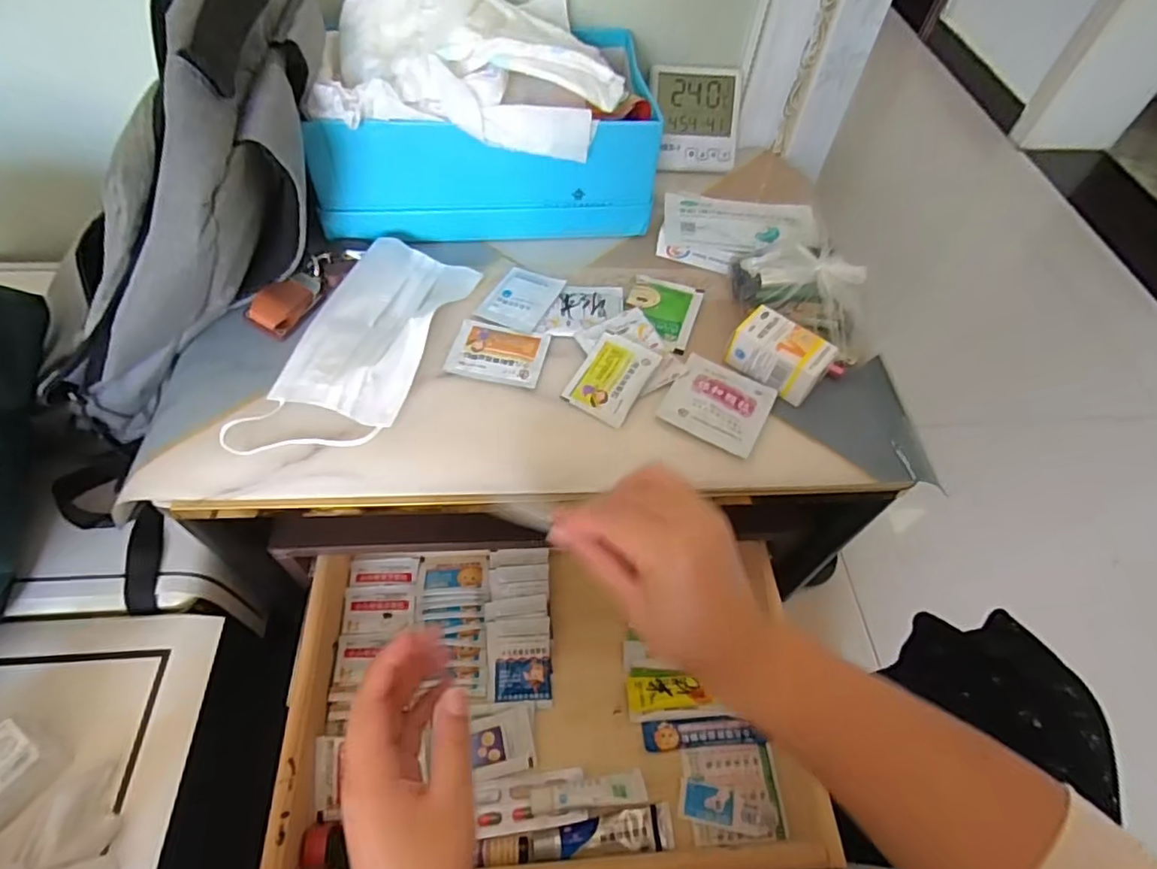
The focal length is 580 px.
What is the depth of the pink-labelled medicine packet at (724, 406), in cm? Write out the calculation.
Edges: (671, 385), (763, 427)
Actual size ≈ 7.4 cm
Size in the image = √((763 - 671)² + (427 - 385)²) = 101 px
Distance from the camera = focal length × actual size / size in the image = 580 × 7.4 / 101 = 42.5 cm
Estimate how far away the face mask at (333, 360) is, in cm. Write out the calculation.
Edges: (419, 251), (250, 456)
Actual size ≈ 19.4 cm
Size in the image = √((419 - 250)² + (456 - 251)²) = 266 px
Distance from the camera = focal length × actual size / size in the image = 580 × 19.4 / 266 = 42.3 cm
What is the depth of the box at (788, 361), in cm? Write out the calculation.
Edges: (736, 327), (820, 379)
Actual size ≈ 7.4 cm
Size in the image = √((820 - 736)² + (379 - 327)²) = 99 px
Distance from the camera = focal length × actual size / size in the image = 580 × 7.4 / 99 = 43.4 cm
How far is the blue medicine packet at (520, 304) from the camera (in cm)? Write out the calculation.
Edges: (475, 315), (566, 283)
Actual size ≈ 7.8 cm
Size in the image = √((566 - 475)² + (315 - 283)²) = 96 px
Distance from the camera = focal length × actual size / size in the image = 580 × 7.8 / 96 = 47.1 cm
